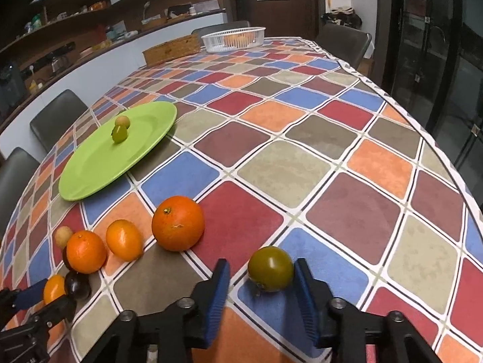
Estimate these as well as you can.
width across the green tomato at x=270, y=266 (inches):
1.0
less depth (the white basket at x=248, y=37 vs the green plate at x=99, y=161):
green plate
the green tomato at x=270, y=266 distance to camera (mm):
112
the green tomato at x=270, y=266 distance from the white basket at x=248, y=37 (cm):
80.0
